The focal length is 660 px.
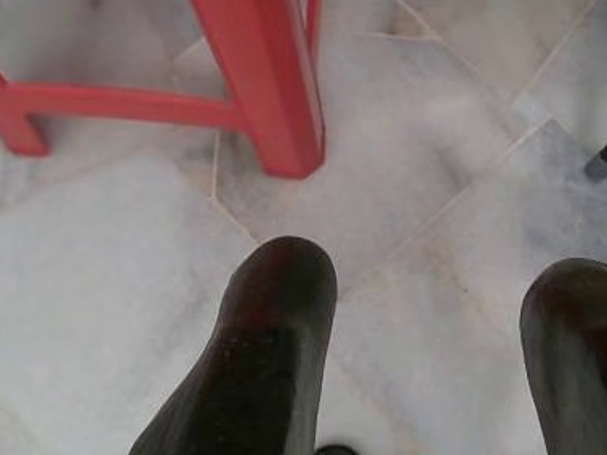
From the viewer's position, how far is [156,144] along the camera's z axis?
723 mm

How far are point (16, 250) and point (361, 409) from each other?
389mm

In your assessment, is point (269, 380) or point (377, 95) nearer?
point (269, 380)

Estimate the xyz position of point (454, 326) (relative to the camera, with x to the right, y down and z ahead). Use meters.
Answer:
(0.157, 0.103, 0.663)

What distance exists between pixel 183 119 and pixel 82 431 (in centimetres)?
32.0

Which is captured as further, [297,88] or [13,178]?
[13,178]

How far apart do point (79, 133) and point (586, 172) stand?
0.56 meters

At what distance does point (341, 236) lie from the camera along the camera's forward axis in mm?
691

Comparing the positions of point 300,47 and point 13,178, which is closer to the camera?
point 300,47

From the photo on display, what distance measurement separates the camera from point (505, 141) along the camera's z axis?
2.328 feet

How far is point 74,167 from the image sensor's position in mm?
721

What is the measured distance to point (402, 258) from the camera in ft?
2.24

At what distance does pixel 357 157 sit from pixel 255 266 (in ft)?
2.05

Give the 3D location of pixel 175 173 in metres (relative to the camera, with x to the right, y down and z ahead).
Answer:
(-0.135, -0.056, 0.714)

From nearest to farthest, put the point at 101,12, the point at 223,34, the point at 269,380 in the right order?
the point at 269,380
the point at 223,34
the point at 101,12

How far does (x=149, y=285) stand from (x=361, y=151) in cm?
26.5

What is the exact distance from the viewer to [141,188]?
2.333 feet

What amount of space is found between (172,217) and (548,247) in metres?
0.40

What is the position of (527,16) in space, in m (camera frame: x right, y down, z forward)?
(0.262, -0.247, 0.744)

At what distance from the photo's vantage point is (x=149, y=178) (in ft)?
2.34

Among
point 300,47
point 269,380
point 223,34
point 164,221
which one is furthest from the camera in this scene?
point 164,221

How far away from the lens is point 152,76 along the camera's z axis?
0.74m

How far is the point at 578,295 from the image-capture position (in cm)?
8.6
